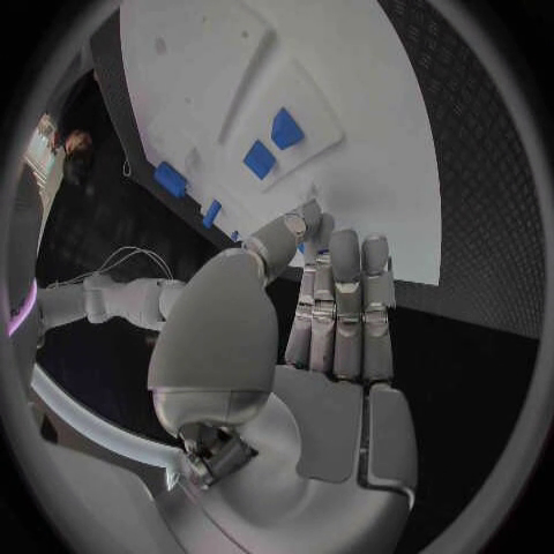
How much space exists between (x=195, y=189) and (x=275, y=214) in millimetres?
180

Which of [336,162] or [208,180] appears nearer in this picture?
[336,162]

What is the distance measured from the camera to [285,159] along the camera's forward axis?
4.60 inches

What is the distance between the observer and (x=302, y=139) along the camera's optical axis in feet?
0.306

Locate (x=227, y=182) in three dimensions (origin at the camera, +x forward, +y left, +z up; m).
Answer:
(0.196, 0.072, 0.105)

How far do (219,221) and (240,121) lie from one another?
0.220 metres

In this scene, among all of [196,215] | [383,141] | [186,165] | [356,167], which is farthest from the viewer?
[196,215]

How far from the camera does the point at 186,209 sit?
42.4 cm

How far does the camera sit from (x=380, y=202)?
0.111 m

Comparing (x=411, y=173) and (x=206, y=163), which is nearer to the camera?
(x=411, y=173)

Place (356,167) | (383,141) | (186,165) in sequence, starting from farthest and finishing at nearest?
(186,165) → (356,167) → (383,141)

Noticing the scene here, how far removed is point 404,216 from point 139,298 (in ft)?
1.765

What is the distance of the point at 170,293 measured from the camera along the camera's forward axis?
0.327 metres

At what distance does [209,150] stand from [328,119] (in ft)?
0.485

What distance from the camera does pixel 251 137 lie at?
0.368 feet

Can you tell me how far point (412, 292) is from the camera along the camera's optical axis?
185 mm

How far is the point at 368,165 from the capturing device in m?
0.092

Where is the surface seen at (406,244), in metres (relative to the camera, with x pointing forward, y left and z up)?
(0.124, -0.126, 0.027)

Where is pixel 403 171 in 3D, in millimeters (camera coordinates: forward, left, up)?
(79, -85, 59)

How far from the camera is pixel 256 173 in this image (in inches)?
4.77

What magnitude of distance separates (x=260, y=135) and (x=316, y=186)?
6.3 cm

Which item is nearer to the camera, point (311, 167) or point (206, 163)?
point (311, 167)

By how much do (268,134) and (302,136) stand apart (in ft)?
0.099
